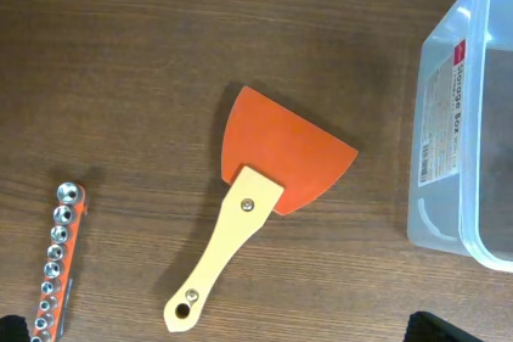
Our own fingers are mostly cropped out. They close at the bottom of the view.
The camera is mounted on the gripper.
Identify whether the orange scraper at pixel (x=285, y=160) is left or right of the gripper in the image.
right
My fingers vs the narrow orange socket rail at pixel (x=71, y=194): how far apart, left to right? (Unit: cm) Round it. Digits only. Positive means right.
-11
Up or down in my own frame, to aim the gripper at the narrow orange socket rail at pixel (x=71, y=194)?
down
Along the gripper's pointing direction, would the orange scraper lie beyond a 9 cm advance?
yep
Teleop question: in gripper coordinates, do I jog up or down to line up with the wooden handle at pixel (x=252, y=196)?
down
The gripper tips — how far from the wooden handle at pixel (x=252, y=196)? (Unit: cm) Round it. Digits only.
19
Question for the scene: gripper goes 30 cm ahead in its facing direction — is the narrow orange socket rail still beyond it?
nope
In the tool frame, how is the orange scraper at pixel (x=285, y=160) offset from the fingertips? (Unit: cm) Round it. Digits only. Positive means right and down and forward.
(5, 3, 20)
